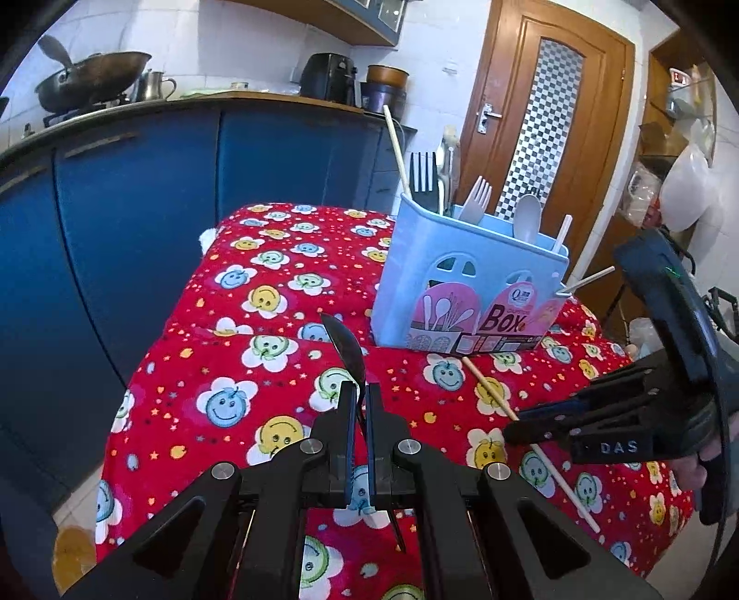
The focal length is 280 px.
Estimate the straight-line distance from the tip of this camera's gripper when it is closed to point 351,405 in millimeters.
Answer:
26

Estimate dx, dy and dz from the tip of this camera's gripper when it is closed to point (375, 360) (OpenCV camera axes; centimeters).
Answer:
(0.9, -0.1, 8.2)

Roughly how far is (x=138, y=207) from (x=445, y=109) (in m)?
1.53

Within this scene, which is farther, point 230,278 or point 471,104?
point 471,104

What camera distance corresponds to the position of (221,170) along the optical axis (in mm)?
549

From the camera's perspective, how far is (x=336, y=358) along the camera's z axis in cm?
20.7

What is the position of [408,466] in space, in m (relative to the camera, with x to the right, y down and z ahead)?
(0.013, 0.042, 0.072)

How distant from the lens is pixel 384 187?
142.4 centimetres

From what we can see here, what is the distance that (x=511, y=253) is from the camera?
0.18m

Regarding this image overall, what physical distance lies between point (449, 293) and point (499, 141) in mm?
1475

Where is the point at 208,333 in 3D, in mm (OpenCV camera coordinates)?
(-118, 13, 195)

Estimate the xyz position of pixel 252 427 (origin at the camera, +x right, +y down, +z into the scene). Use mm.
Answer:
(-65, 66, 151)

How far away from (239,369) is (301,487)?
0.14 meters

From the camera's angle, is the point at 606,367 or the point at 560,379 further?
the point at 606,367

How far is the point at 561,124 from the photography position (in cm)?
95.2

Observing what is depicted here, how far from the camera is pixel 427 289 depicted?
0.643 feet

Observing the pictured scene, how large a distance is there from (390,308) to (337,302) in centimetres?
6.4

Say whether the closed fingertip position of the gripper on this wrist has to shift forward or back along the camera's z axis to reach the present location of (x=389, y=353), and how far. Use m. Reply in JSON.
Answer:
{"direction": "forward", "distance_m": 0.089}

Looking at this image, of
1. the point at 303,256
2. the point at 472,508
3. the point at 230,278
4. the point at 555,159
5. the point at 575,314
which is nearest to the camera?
the point at 472,508

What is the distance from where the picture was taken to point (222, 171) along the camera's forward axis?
555mm

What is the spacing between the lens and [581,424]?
0.11 metres

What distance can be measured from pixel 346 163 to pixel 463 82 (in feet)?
2.97

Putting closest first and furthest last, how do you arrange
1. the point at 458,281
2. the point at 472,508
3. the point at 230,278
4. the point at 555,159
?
the point at 472,508 → the point at 458,281 → the point at 230,278 → the point at 555,159

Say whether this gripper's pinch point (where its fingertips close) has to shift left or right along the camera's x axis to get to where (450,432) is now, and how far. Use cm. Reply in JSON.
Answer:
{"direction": "right", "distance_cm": 5.9}

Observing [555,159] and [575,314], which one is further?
[555,159]

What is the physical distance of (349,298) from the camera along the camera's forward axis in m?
0.27
